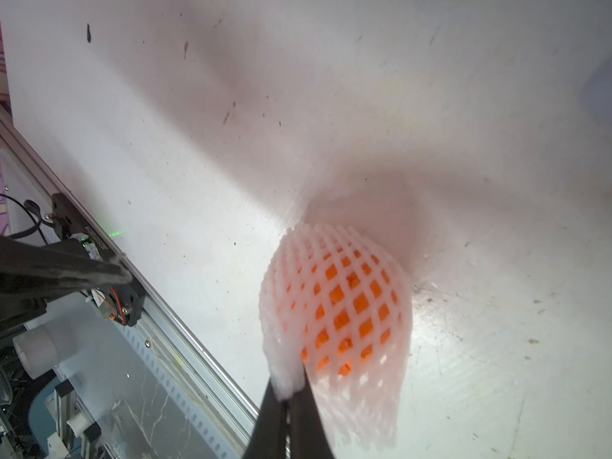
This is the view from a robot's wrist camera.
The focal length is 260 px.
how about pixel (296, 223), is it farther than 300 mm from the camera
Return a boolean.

false

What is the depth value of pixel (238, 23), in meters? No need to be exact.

0.16 m

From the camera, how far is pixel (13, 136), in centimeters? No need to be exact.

37 cm

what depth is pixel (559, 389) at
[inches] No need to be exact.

5 in

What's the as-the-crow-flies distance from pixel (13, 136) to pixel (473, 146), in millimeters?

598 mm

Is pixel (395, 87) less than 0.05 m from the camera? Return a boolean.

false

